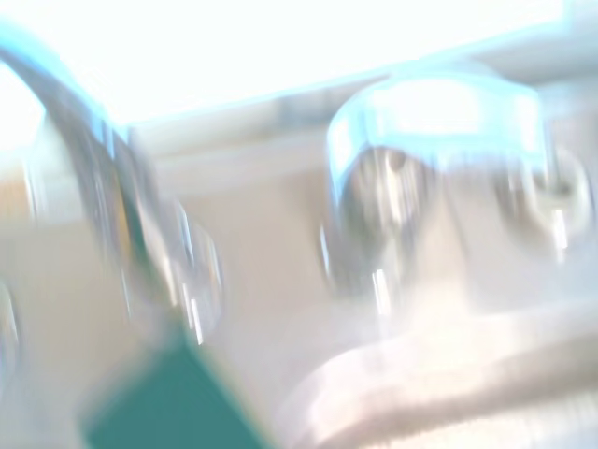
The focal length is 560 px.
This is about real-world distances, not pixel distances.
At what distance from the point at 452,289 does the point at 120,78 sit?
10.63 inches

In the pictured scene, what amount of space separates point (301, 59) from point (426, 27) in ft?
0.314

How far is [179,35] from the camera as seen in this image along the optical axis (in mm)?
379

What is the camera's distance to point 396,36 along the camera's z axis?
16.51 inches

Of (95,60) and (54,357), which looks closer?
(54,357)

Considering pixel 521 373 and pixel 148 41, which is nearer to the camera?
pixel 521 373

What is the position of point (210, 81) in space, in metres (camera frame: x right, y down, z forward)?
(-0.071, -0.107, 0.414)

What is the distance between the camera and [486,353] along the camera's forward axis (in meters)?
0.274

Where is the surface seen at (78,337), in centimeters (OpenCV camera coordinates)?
(-12.5, 6.0, 30.9)

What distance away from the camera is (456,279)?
0.952 ft

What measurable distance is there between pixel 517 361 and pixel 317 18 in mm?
260

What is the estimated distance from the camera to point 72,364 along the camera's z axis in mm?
303

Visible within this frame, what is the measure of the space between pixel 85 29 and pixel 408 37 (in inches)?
8.93

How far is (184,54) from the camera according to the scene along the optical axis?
1.285 ft

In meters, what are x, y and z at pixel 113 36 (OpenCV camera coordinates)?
(-0.126, -0.125, 0.369)

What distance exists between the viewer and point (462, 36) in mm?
430

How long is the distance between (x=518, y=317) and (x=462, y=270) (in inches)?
1.36

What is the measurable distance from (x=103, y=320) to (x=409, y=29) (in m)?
0.293

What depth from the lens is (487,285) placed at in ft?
0.945

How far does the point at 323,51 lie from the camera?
415mm
